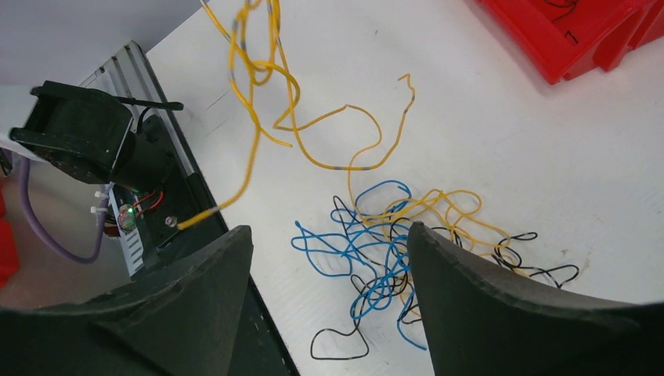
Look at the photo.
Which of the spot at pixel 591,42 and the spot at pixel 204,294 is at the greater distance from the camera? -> spot at pixel 591,42
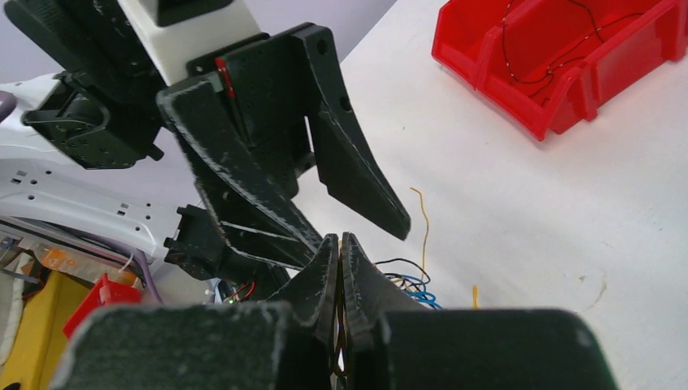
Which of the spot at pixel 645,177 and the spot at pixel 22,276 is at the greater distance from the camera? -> spot at pixel 22,276
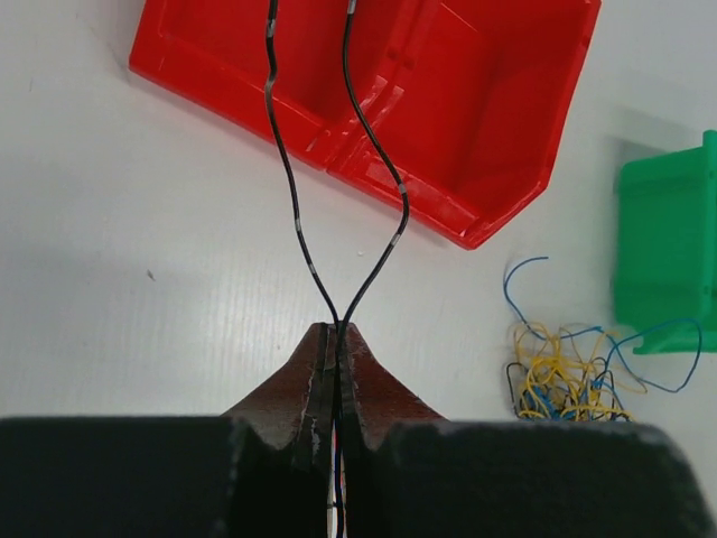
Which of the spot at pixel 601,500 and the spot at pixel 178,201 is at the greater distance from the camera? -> spot at pixel 178,201
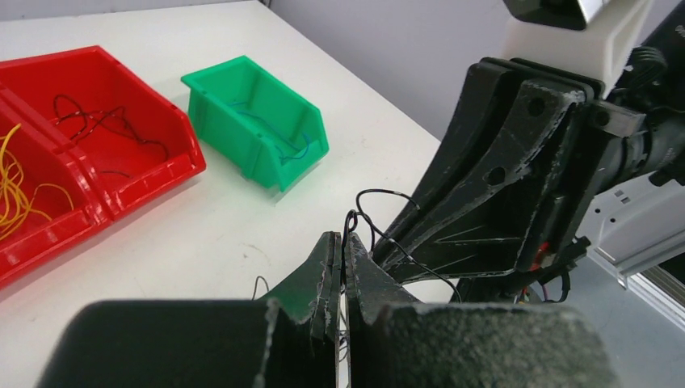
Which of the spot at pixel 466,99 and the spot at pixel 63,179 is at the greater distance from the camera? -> spot at pixel 63,179
